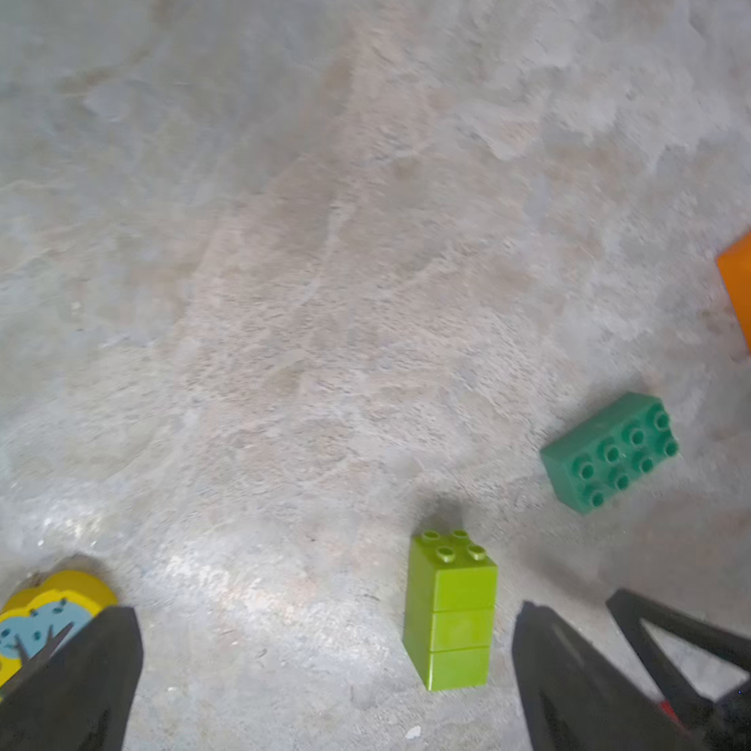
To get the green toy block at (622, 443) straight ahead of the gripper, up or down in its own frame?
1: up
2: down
2
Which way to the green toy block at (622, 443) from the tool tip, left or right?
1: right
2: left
1
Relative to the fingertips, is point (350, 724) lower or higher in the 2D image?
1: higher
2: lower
2
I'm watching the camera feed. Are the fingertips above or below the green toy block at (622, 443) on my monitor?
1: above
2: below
2
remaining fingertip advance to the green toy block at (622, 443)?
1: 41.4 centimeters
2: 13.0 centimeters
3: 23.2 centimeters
2
